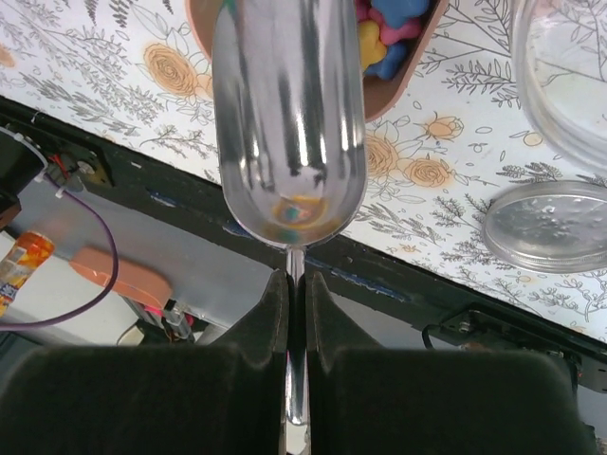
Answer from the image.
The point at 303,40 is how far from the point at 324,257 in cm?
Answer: 30.9
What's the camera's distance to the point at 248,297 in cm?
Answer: 60.1
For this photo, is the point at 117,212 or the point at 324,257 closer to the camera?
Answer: point at 324,257
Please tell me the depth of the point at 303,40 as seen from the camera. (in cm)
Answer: 10.4
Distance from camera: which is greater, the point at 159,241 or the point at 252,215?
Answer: point at 159,241
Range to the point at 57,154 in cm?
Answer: 40.8
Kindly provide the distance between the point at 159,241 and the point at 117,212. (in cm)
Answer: 6.8
